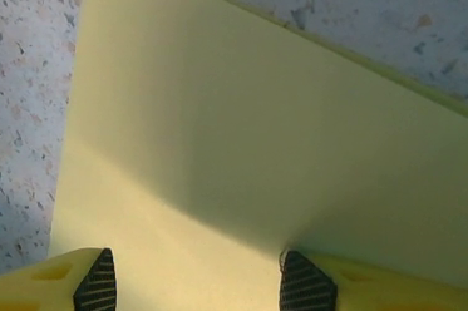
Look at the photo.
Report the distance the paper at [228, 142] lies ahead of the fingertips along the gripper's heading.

Looks like 1.1 centimetres.

